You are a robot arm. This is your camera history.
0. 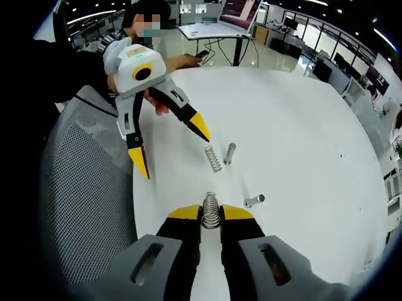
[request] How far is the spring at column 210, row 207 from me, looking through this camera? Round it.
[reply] Approximately 11cm.
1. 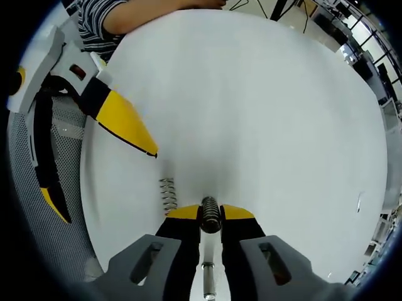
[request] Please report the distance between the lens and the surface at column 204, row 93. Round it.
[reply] Its depth is about 15cm.
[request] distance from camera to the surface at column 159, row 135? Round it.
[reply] 14cm, roughly.
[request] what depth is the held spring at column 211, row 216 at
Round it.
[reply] It's about 9cm away.
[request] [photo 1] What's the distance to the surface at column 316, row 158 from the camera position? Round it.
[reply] 14cm or so.
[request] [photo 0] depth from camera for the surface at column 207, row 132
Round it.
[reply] Roughly 21cm.
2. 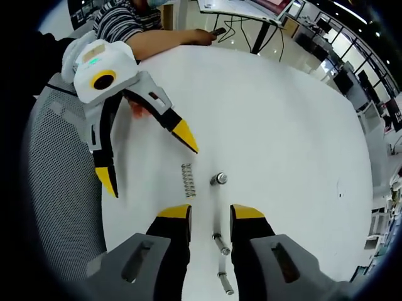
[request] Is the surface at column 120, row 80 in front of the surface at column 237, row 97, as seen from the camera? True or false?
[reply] true
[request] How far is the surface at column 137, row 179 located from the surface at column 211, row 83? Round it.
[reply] I'd say 25cm.
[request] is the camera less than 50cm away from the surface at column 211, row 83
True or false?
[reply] true
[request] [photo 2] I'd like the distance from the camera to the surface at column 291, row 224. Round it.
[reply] The depth is 19cm.
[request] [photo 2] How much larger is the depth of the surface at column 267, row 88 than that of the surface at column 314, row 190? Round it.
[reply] 8cm behind.
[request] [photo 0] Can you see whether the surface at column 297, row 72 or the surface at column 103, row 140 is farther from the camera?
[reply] The surface at column 297, row 72 is the more distant one.
